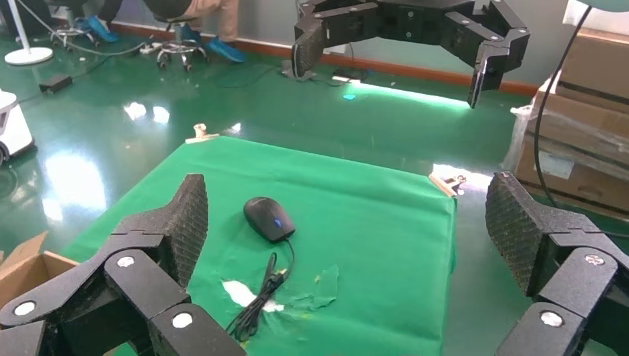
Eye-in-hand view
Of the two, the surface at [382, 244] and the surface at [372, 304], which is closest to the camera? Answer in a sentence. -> Pretty sure it's the surface at [372, 304].
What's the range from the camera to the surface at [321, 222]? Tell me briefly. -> About 76.3 centimetres.
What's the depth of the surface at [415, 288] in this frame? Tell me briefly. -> About 64.9 centimetres.
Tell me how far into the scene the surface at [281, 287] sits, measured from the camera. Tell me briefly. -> 64.4 centimetres, roughly.
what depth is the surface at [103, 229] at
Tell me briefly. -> Roughly 72.7 centimetres from the viewpoint.
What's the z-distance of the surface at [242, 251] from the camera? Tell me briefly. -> Close to 70.1 centimetres.
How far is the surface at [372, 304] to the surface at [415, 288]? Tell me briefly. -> Close to 7.3 centimetres.
